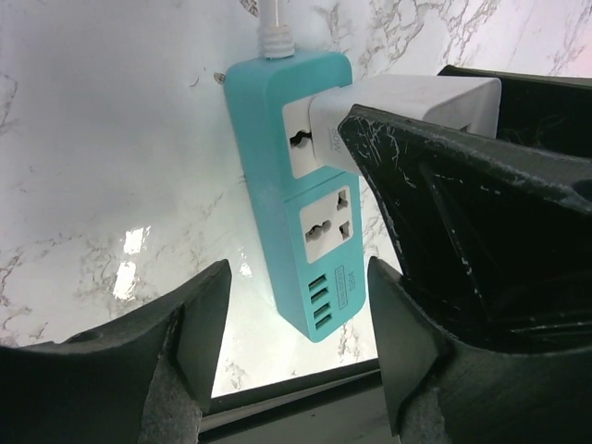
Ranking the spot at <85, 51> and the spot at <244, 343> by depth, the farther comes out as the spot at <244, 343>.
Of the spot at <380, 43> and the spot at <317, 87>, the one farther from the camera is the spot at <380, 43>.
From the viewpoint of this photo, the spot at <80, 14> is 122mm away.
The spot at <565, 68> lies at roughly 370mm from the camera.
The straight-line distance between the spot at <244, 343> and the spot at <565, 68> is 413mm.
